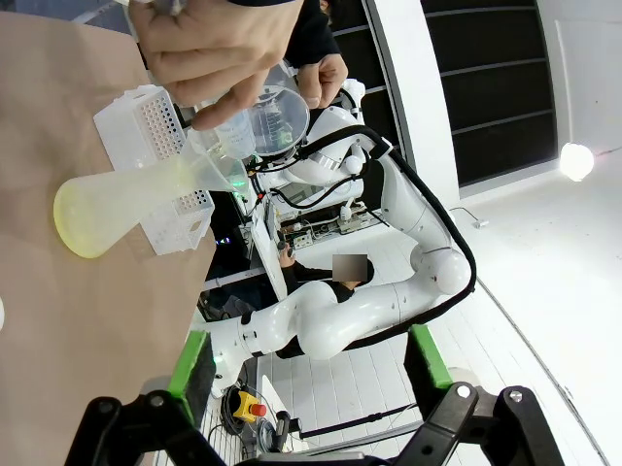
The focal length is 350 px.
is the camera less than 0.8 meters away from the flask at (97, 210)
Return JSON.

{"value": true}

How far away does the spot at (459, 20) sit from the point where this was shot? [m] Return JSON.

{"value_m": 3.50}

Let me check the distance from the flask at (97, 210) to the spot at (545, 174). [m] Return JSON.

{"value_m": 5.33}

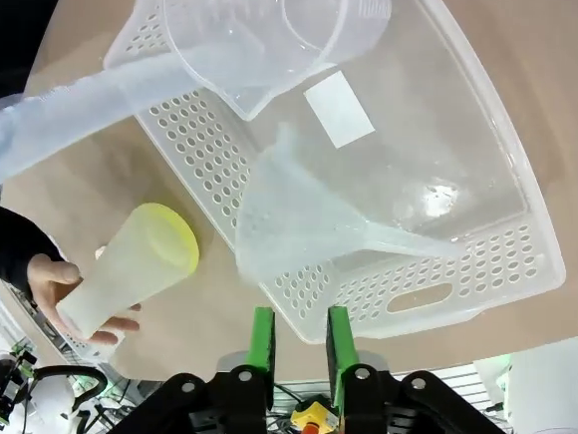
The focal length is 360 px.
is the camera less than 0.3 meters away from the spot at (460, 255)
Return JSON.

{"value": true}

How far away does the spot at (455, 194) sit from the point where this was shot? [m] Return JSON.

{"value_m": 0.25}

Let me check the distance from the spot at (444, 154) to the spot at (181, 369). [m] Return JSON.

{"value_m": 0.62}

